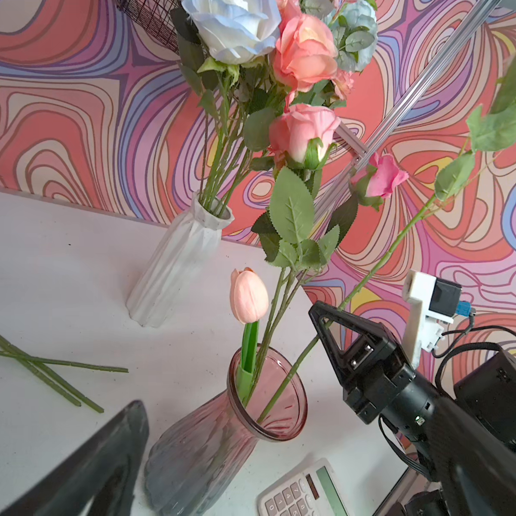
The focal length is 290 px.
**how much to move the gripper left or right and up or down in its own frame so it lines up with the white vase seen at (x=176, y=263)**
left by 16.8 cm, down by 12.5 cm

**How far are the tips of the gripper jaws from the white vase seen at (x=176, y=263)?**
39.3 cm

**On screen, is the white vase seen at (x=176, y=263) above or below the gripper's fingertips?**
above

